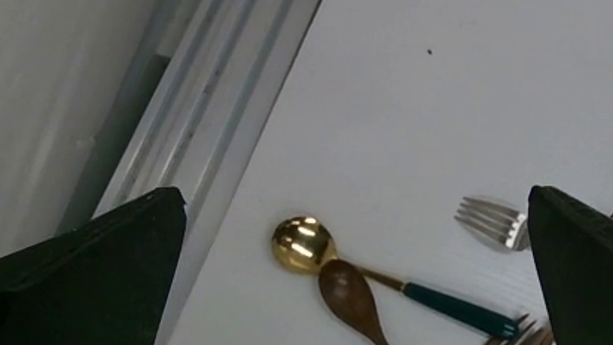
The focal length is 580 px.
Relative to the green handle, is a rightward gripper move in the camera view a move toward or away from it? toward
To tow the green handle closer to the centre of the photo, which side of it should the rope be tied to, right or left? left
